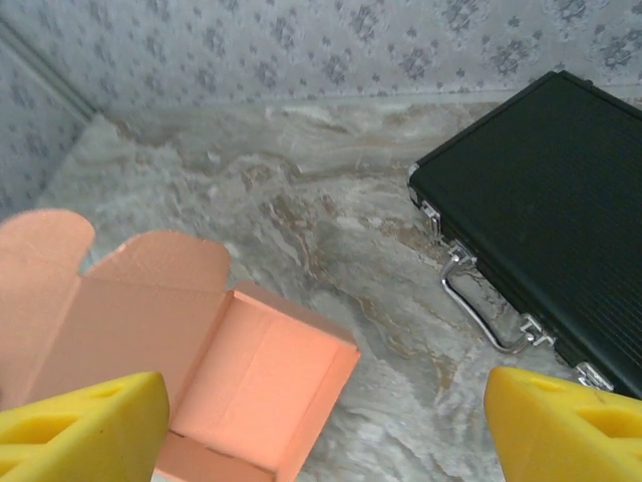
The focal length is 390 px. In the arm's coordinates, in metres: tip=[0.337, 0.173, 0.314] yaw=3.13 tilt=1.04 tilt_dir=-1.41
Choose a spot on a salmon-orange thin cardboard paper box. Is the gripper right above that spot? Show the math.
Salmon-orange thin cardboard paper box: pixel (255, 367)
Going straight down, the gripper lands at: (426, 462)
Gap right in the image ≈ -0.106 m
Gap up in the image ≈ 0.059 m
Image right, in the arm's axes = (cos(yaw), sin(yaw)) = (cos(3.13), sin(3.13)) = (-1.000, 0.012)
Image up, in the arm's axes = (-sin(yaw), cos(yaw)) = (-0.012, -1.000)
Move = gap right × image right + gap up × image up = -0.106 × (-1.000, 0.012) + 0.059 × (-0.012, -1.000) = (0.105, -0.060) m
Goal = tip + move = (0.337, 0.173) + (0.105, -0.060) = (0.442, 0.113) m
Length of the move = √(0.105² + (-0.060)²) = 0.121 m
Lined up (within 0.02 m)? 0.121 ≥ 0.02, so no
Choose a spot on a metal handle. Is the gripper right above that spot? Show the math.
Metal handle: pixel (462, 260)
Going straight down, the gripper lands at: (426, 462)
Gap right in the image ≈ 0.063 m
Gap up in the image ≈ 0.166 m
Image right, in the arm's axes = (cos(yaw), sin(yaw)) = (cos(3.13), sin(3.13)) = (-1.000, 0.012)
Image up, in the arm's axes = (-sin(yaw), cos(yaw)) = (-0.012, -1.000)
Move = gap right × image right + gap up × image up = 0.063 × (-1.000, 0.012) + 0.166 × (-0.012, -1.000) = (-0.065, -0.165) m
Goal = tip + move = (0.337, 0.173) + (-0.065, -0.165) = (0.272, 0.008) m
Length of the move = √((-0.065)² + (-0.165)²) = 0.177 m
Lined up (within 0.02 m)? 0.177 ≥ 0.02, so no
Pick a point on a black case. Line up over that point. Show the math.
Black case: pixel (536, 188)
Going straight down, the gripper lands at: (426, 462)
Gap right in the image ≈ 0.137 m
Gap up in the image ≈ 0.209 m
Image right, in the arm's axes = (cos(yaw), sin(yaw)) = (cos(3.13), sin(3.13)) = (-1.000, 0.012)
Image up, in the arm's axes = (-sin(yaw), cos(yaw)) = (-0.012, -1.000)
Move = gap right × image right + gap up × image up = 0.137 × (-1.000, 0.012) + 0.209 × (-0.012, -1.000) = (-0.140, -0.207) m
Goal = tip + move = (0.337, 0.173) + (-0.140, -0.207) = (0.197, -0.034) m
Length of the move = √((-0.140)² + (-0.207)²) = 0.250 m
Lined up to begin with (within 0.02 m)? 0.250 ≥ 0.02, so no
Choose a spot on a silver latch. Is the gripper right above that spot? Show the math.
Silver latch: pixel (589, 377)
Going straight down, the gripper lands at: (426, 462)
Gap right in the image ≈ 0.132 m
Gap up in the image ≈ 0.049 m
Image right, in the arm's axes = (cos(yaw), sin(yaw)) = (cos(3.13), sin(3.13)) = (-1.000, 0.012)
Image up, in the arm's axes = (-sin(yaw), cos(yaw)) = (-0.012, -1.000)
Move = gap right × image right + gap up × image up = 0.132 × (-1.000, 0.012) + 0.049 × (-0.012, -1.000) = (-0.133, -0.047) m
Goal = tip + move = (0.337, 0.173) + (-0.133, -0.047) = (0.204, 0.126) m
Length of the move = √((-0.133)² + (-0.047)²) = 0.141 m
Lined up (within 0.02 m)? 0.141 ≥ 0.02, so no
